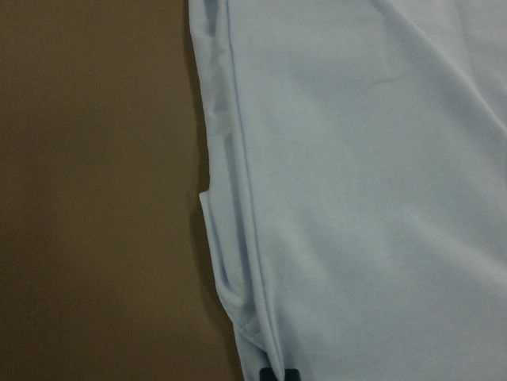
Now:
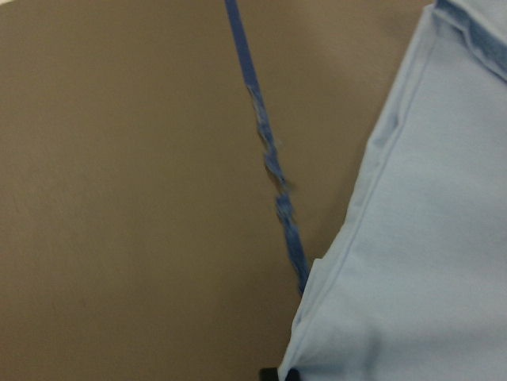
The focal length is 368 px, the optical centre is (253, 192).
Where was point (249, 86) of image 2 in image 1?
out of view
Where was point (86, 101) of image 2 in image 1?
out of view
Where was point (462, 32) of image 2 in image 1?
out of view
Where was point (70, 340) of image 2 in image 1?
out of view
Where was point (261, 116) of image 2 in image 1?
out of view
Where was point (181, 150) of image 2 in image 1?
out of view
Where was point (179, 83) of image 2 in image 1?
out of view
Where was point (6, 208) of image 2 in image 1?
out of view
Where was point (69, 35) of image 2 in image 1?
out of view
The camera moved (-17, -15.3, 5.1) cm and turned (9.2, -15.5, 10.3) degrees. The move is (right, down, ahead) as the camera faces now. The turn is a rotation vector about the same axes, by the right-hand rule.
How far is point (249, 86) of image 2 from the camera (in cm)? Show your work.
In image 1: out of view, so can't triangulate
Depth by eye ≈ 28.0 cm
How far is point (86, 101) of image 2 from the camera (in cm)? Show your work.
In image 1: out of view, so can't triangulate
Depth by eye ≈ 31.1 cm
